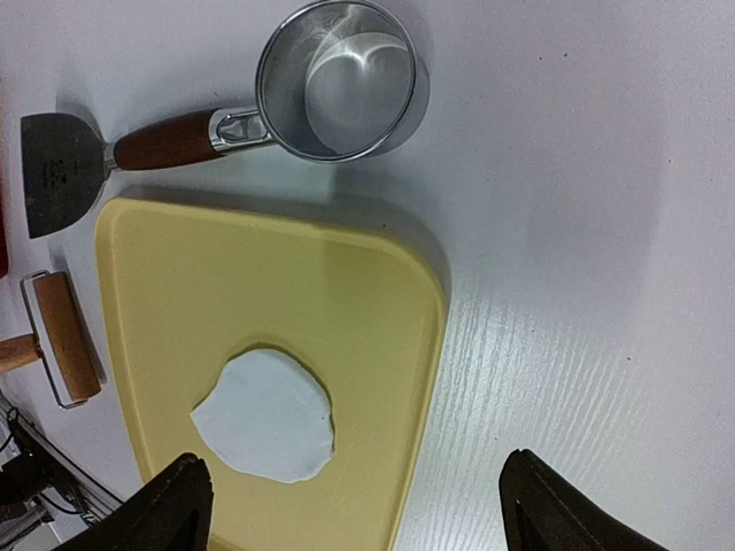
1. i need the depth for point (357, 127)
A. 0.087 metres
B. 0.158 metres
B
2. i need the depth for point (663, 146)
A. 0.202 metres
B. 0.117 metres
B
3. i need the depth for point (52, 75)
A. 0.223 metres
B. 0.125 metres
A
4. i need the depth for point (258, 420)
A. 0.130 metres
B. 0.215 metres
B
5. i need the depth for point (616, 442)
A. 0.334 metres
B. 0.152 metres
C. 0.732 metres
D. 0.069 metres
B
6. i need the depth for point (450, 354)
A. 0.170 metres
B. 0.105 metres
A
